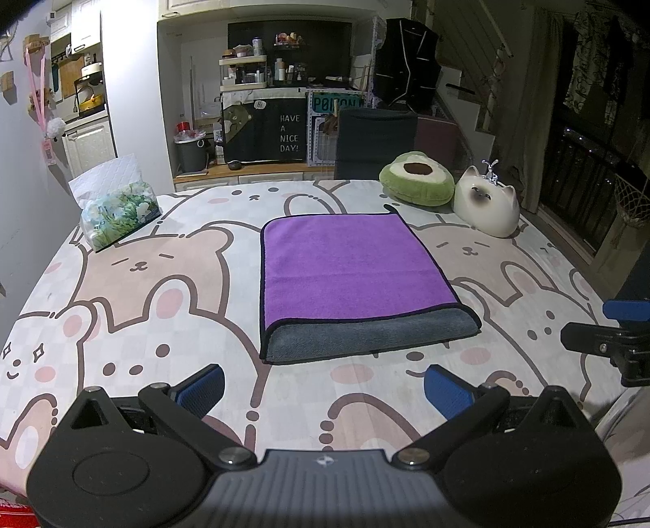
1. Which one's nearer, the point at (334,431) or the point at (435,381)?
The point at (435,381).
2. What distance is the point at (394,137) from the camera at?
Approximately 1.22 m.
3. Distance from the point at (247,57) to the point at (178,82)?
Approximately 0.62 m.
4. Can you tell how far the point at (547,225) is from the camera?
Approximately 2.31 m.
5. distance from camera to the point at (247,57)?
Approximately 1.51 m.
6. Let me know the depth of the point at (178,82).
Approximately 1.69 m.
